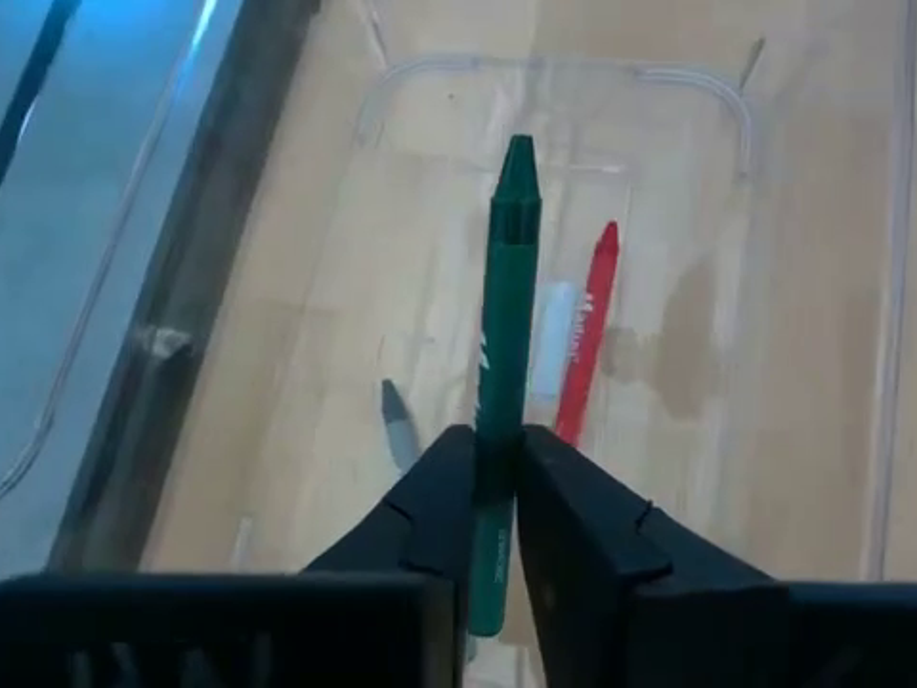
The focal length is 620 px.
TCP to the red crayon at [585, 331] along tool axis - 10 cm.
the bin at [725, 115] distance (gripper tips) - 17 cm.
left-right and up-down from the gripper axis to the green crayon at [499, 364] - 0 cm to the left, 2 cm up.
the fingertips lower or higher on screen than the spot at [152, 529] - Higher.
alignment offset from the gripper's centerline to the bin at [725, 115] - 9 cm to the right, 6 cm up.
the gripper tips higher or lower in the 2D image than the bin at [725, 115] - Lower.
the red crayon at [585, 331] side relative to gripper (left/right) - Right.
